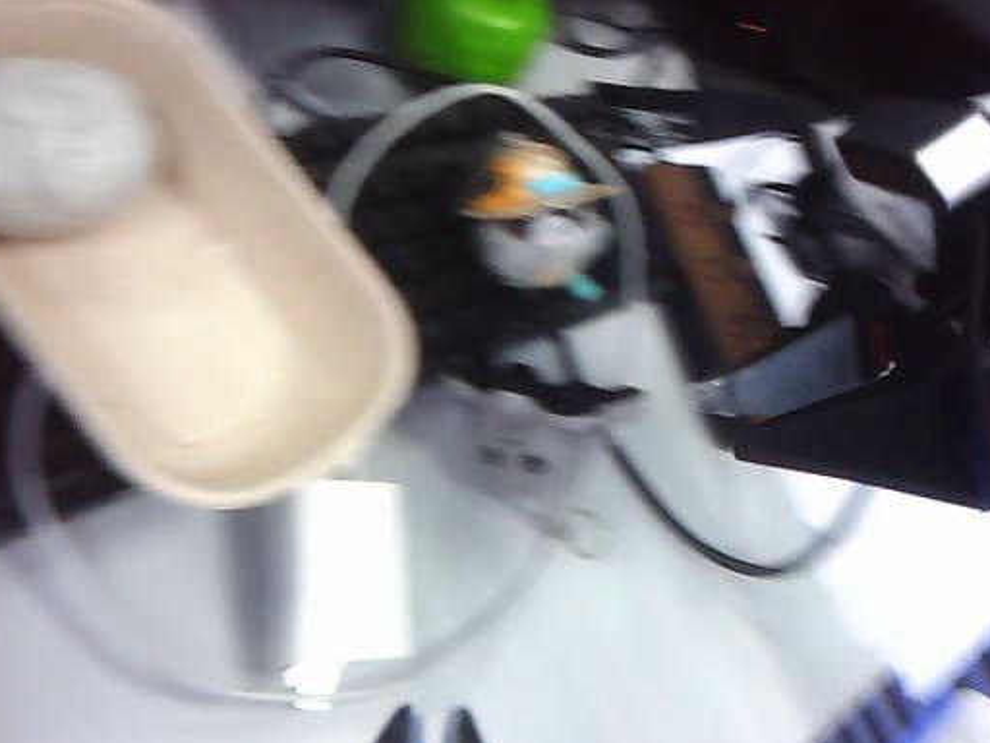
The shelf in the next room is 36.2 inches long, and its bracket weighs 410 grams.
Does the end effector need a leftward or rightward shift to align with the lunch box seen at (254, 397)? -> left
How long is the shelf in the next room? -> The shelf in the next room is 36.2 inches long.
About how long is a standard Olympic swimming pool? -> 50 metres
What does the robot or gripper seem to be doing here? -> It seems to be moving over a cluttered desk, perhaps to pick something up or put it down.
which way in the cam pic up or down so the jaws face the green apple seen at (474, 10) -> up
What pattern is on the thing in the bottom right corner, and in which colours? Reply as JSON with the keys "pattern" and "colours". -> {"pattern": "stripes", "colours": ["blue", "white"]}
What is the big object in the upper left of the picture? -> It is a beige open tray with rounded corners.
